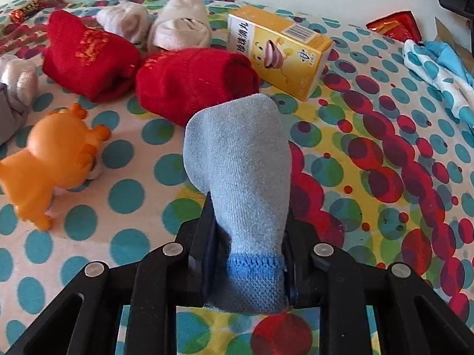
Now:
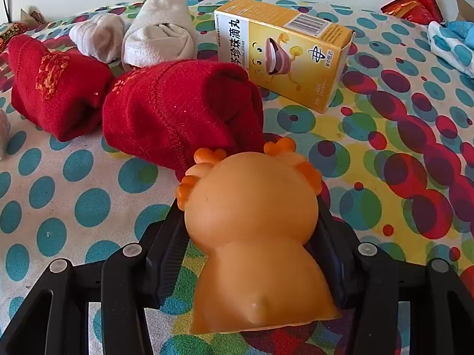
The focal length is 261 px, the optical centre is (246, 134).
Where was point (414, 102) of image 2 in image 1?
[381, 102]
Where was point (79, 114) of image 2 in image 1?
[110, 81]
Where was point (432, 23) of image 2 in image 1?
[408, 41]
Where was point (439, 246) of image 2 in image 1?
[390, 209]
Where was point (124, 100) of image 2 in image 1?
[158, 73]
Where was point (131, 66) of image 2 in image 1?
[159, 48]
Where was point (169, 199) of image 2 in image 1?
[182, 150]
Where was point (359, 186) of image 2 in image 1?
[327, 155]
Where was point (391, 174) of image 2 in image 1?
[353, 151]
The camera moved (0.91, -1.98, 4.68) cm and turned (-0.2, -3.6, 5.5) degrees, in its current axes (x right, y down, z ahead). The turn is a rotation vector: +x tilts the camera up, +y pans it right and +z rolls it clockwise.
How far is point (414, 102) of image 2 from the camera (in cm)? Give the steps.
In image 1: (381, 102)
Lens distortion: too large to triangulate
Depth ~ 17.2 cm
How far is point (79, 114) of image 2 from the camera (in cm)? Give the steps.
In image 1: (110, 81)
Lens distortion: too large to triangulate
Depth ~ 13.7 cm
